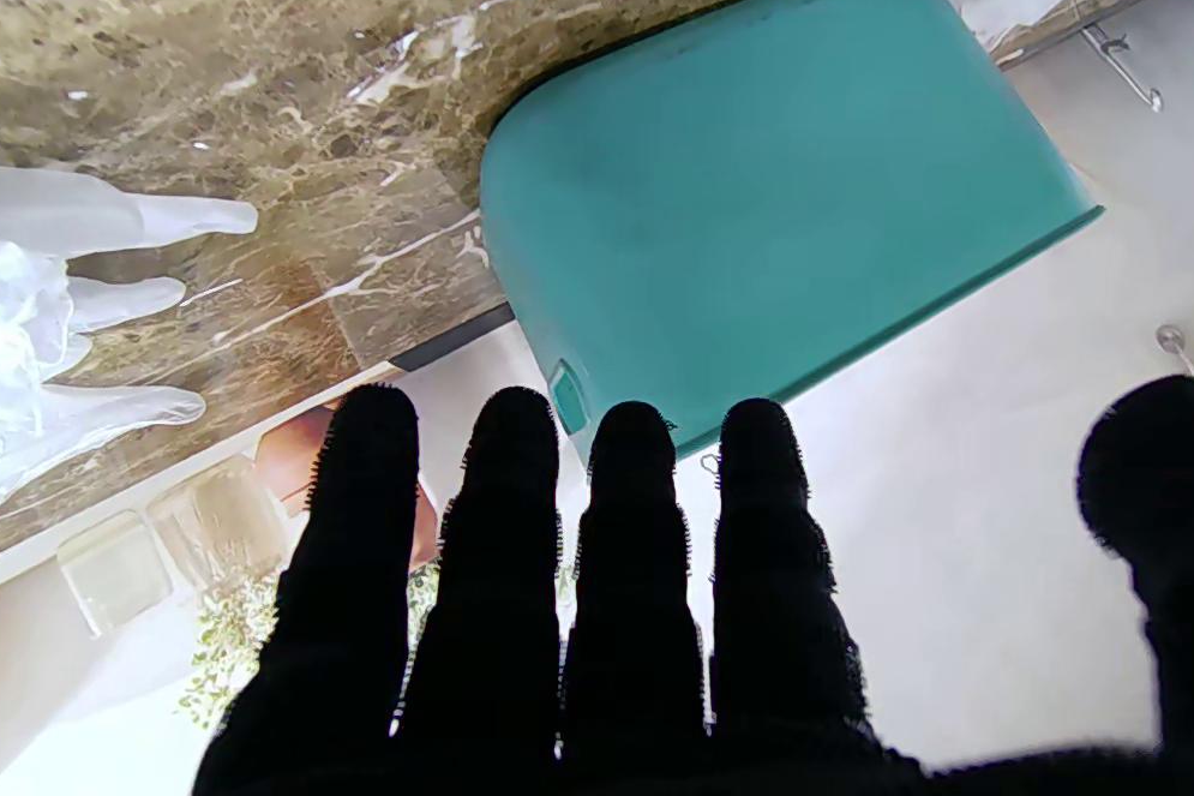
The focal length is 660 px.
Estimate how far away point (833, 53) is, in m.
0.264
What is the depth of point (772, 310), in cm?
23.0
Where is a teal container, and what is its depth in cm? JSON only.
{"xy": [768, 181], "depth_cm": 24.3}
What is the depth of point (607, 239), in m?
0.234
